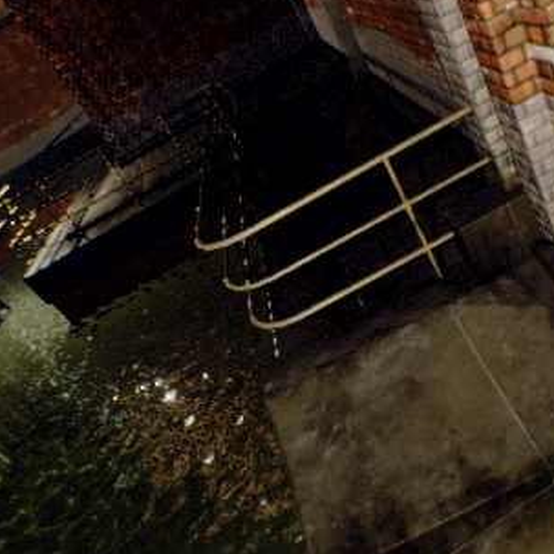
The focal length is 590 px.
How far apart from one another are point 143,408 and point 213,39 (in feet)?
30.0

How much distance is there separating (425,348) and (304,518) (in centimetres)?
134

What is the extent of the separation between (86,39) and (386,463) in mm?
11428

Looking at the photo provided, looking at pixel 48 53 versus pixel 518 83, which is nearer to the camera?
pixel 518 83

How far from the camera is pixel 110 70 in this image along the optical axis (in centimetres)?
1262

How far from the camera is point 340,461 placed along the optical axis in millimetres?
3679

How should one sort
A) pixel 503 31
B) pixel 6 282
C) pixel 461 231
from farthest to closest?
pixel 6 282
pixel 461 231
pixel 503 31

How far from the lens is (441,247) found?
461cm

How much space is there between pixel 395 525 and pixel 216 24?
11372mm

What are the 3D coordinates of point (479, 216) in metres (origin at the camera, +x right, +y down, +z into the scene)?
(1.35, -0.38, 3.72)

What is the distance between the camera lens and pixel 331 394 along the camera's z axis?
3.96 metres

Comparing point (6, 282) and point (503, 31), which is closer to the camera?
point (503, 31)

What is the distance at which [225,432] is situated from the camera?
507 inches

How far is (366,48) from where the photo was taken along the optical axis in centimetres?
753

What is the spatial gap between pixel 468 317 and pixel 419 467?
3.50 feet

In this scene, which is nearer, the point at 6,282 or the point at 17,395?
the point at 17,395

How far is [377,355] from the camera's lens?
3.95 meters

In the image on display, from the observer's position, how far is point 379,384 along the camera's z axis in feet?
12.6

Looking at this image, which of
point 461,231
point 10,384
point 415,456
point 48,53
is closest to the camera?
point 415,456

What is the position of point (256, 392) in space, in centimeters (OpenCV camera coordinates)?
(-36, 263, 1312)

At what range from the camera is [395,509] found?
3237 mm

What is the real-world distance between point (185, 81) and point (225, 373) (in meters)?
6.35

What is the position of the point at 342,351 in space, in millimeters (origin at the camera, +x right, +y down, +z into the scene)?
(493, 548, 4118)
